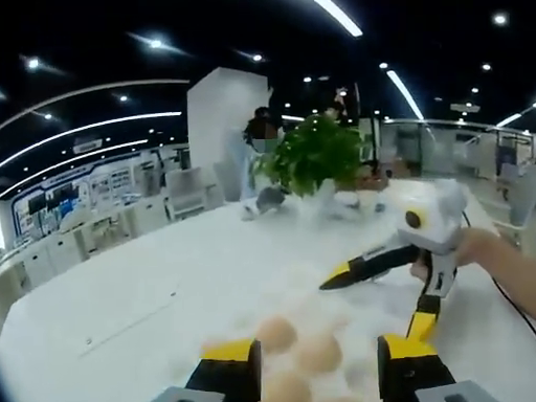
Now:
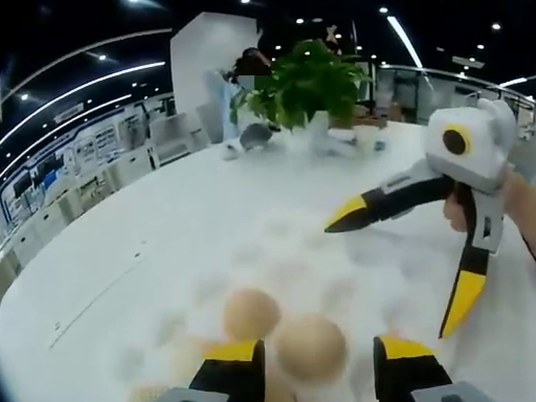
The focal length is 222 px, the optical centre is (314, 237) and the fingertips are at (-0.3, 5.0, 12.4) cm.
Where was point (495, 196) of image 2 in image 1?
[449, 256]
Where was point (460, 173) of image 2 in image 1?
[421, 241]
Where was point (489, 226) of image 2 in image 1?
[442, 279]
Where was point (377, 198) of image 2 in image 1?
[359, 264]
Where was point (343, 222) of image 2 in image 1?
[333, 281]
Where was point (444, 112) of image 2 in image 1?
[406, 194]
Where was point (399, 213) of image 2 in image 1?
[377, 274]
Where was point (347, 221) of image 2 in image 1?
[336, 281]
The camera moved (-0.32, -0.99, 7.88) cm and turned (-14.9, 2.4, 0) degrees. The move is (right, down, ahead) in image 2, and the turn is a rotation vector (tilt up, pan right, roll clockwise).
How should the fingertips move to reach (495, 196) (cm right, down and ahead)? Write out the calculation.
Match in image 1: (449, 256)
Lens distortion: too large to triangulate
Estimated depth ≈ 14.0 cm
Right of the camera ≈ 15.5 cm
Down from the camera ≈ -3.5 cm
Offset = (right, down, depth) - fingertips = (15.5, -3.5, 14.0) - (-0.3, 5.0, 12.4) = (15.8, -8.5, 1.6) cm
Between the fingers? no
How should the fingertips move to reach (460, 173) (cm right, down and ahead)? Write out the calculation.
Match in image 1: (421, 241)
Lens distortion: too large to triangulate
Estimated depth ≈ 14.8 cm
Right of the camera ≈ 12.0 cm
Down from the camera ≈ -5.2 cm
Offset = (right, down, depth) - fingertips = (12.0, -5.2, 14.8) - (-0.3, 5.0, 12.4) = (12.3, -10.2, 2.4) cm
Between the fingers? no
